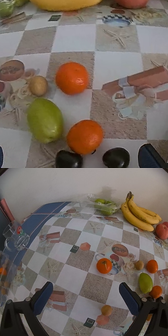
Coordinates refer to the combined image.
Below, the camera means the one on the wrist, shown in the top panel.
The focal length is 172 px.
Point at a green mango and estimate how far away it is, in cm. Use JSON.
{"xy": [45, 121], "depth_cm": 17.0}
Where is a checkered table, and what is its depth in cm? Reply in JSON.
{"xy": [115, 62], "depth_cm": 22.5}
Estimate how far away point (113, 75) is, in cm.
21.6
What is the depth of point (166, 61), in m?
0.207
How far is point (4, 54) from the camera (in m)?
0.282
